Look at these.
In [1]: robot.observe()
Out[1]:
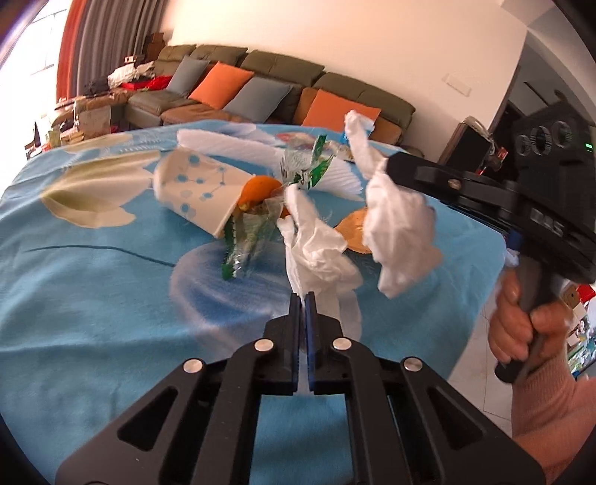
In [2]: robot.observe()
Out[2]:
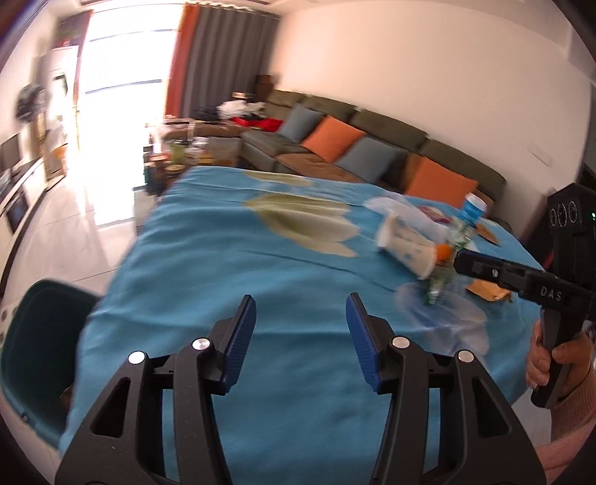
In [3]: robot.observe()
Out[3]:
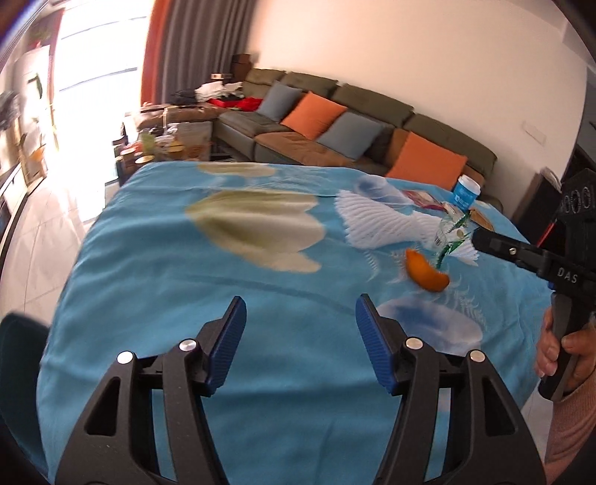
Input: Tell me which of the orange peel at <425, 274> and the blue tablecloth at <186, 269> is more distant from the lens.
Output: The orange peel
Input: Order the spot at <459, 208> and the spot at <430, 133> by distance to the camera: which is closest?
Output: The spot at <459, 208>
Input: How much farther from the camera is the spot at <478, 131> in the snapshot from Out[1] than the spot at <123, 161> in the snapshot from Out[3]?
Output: 293 millimetres
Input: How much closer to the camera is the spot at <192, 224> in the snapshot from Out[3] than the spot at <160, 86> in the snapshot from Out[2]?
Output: 2201 millimetres
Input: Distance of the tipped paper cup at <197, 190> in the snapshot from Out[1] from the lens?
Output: Approximately 167 millimetres
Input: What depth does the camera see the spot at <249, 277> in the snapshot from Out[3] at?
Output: Approximately 195 millimetres
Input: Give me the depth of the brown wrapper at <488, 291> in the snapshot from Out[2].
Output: Approximately 263 millimetres
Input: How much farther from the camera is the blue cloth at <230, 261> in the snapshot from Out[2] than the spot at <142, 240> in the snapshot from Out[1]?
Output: 59 millimetres
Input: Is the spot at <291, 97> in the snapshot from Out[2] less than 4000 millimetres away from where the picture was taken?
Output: Yep
